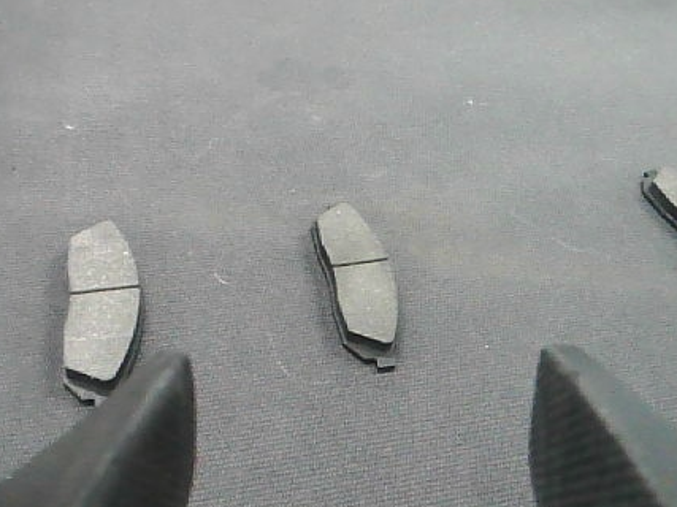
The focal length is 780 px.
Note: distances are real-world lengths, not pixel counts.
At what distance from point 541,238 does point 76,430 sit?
40.0cm

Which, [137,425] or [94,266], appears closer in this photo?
[137,425]

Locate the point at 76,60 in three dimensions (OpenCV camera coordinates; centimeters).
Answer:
(-18.2, -13.4, 54.6)

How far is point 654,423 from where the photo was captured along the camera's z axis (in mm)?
97

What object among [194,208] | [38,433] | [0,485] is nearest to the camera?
[0,485]

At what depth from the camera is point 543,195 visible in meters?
0.498

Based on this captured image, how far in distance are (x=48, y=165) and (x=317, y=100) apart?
0.183 metres

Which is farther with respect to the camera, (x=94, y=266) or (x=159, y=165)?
(x=159, y=165)

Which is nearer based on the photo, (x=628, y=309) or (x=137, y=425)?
(x=137, y=425)

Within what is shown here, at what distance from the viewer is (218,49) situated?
57.6 cm

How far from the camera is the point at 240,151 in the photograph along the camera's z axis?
495mm

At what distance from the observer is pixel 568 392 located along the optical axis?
0.108 m

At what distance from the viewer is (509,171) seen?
512 mm

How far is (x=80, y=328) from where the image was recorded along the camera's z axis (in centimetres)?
37.3

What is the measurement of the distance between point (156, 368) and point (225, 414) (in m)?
0.255

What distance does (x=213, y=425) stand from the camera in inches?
14.20

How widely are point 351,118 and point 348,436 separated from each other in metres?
0.245

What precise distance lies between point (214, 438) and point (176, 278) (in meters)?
0.097

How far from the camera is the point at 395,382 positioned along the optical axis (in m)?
0.387

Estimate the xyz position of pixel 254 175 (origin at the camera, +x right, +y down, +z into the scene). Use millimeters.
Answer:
(-52, -49, 482)

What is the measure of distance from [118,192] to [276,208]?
9.1cm

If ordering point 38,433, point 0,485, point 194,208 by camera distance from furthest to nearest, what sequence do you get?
point 194,208 > point 38,433 > point 0,485

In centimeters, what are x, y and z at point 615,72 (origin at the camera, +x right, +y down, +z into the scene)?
(22.5, -14.7, 62.1)
